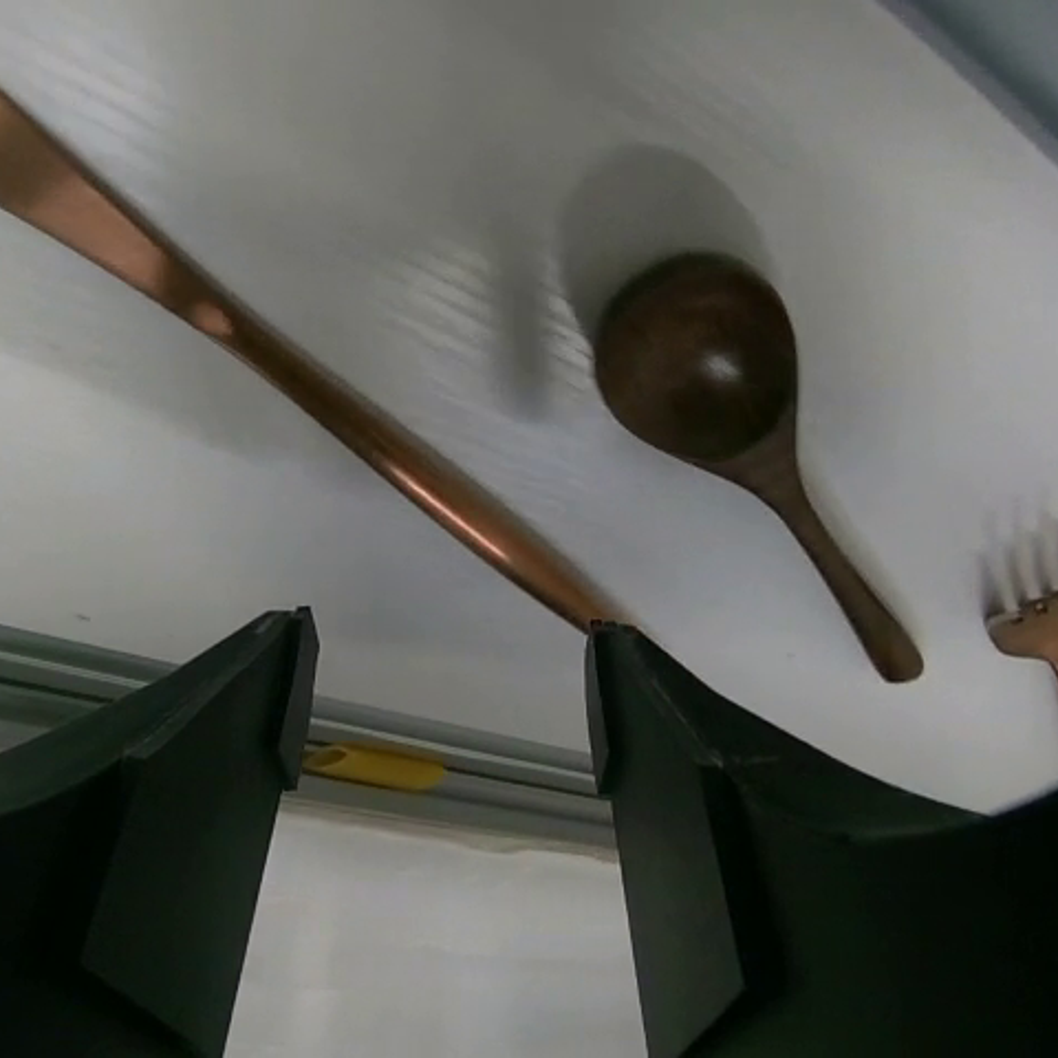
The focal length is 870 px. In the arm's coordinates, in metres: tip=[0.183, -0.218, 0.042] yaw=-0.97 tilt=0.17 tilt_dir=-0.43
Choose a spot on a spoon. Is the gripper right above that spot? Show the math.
Spoon: at (710, 375)
Where the gripper would land: (425, 509)
Error right in the picture ~ 0.047 m
Error up in the picture ~ 0.036 m
Picture right, in the arm's axes = (cos(yaw), sin(yaw)) = (cos(-0.97), sin(-0.97)) = (0.565, -0.825)
Picture up, in the arm's axes = (-sin(yaw), cos(yaw)) = (0.825, 0.565)
Move = error right * picture right + error up * picture up = 0.047 * (0.565, -0.825) + 0.036 * (0.825, 0.565) = (0.056, -0.018) m
New position = tip + move = (0.183, -0.218) + (0.056, -0.018) = (0.239, -0.236) m
Length of the move = sqrt(0.056**2 + (-0.018)**2) = 0.059 m
Lined up (within 0.02 m)? 0.059 >= 0.02, so no
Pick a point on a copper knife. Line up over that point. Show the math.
Copper knife: at (214, 320)
Where the gripper would land: (425, 509)
Error right in the picture ~ -0.032 m
Error up in the picture ~ 0.044 m
Picture right, in the arm's axes = (cos(yaw), sin(yaw)) = (cos(-0.97), sin(-0.97)) = (0.565, -0.825)
Picture up, in the arm's axes = (-sin(yaw), cos(yaw)) = (0.825, 0.565)
Move = error right * picture right + error up * picture up = -0.032 * (0.565, -0.825) + 0.044 * (0.825, 0.565) = (0.018, 0.051) m
New position = tip + move = (0.183, -0.218) + (0.018, 0.051) = (0.201, -0.167) m
Length of the move = sqrt(0.018**2 + 0.051**2) = 0.054 m
Lined up before the move (within 0.02 m)? 0.054 >= 0.02, so no
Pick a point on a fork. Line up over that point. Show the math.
Fork: at (1052, 640)
Where the gripper would land: (425, 509)
Error right in the picture ~ 0.163 m
Error up in the picture ~ -0.062 m
Picture right, in the arm's axes = (cos(yaw), sin(yaw)) = (cos(-0.97), sin(-0.97)) = (0.565, -0.825)
Picture up, in the arm's axes = (-sin(yaw), cos(yaw)) = (0.825, 0.565)
Move = error right * picture right + error up * picture up = 0.163 * (0.565, -0.825) + (-0.062) * (0.825, 0.565) = (0.041, -0.170) m
New position = tip + move = (0.183, -0.218) + (0.041, -0.170) = (0.224, -0.388) m
Length of the move = sqrt(0.041**2 + (-0.170)**2) = 0.175 m
Lined up before the move (within 0.02 m)? 0.175 >= 0.02, so no
